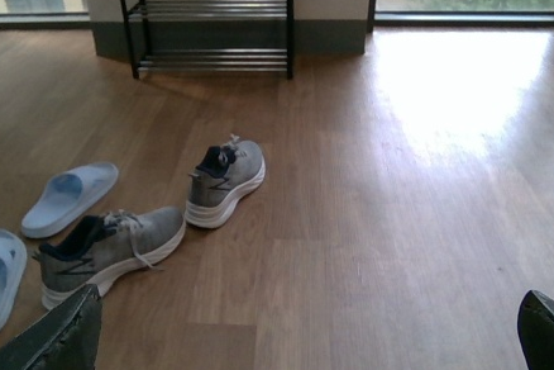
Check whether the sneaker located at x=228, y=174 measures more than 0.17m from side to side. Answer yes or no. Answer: no
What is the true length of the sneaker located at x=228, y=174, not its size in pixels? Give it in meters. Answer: Roughly 0.197m at its longest.
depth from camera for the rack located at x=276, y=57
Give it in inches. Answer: Maybe 65.1in.
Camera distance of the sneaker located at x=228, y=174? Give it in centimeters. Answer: Roughly 91.5cm.
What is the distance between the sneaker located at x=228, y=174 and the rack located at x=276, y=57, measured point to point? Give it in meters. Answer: Around 0.849m, point to point.
